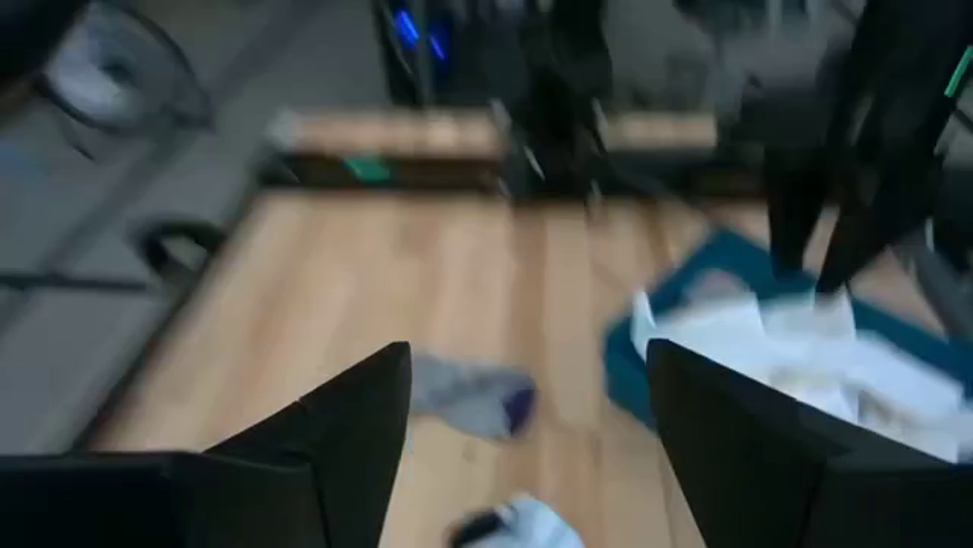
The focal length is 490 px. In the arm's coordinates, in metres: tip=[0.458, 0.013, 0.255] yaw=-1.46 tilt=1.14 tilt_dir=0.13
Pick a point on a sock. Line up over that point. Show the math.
Sock: at (478, 395)
Spot straight below the gripper: below the image
Error right in the image: about -0.033 m
Error up in the image: about 0.159 m
Image right, in the arm's axes = (cos(yaw), sin(yaw)) = (cos(-1.46), sin(-1.46)) = (0.111, -0.994)
Image up, in the arm's axes = (-sin(yaw), cos(yaw)) = (0.994, 0.111)
Move = error right * image right + error up * image up = -0.033 * (0.111, -0.994) + 0.159 * (0.994, 0.111) = (0.154, 0.050) m
New position = tip + move = (0.458, 0.013) + (0.154, 0.050) = (0.612, 0.063) m
Distance to move = sqrt(0.154^2 + 0.050^2) = 0.162 m
Already lined up (within 0.02 m)? 0.162 >= 0.02, so no
